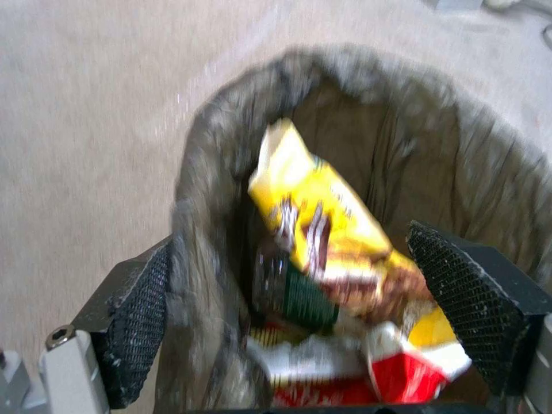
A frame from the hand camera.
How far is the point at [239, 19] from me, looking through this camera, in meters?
0.717 meters

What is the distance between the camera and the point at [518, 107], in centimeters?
83.3 centimeters

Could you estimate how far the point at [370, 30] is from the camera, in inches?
33.8 inches

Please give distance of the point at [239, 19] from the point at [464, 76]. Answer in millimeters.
686 millimeters

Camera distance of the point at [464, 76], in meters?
0.845 meters

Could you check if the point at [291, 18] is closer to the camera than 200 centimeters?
Yes

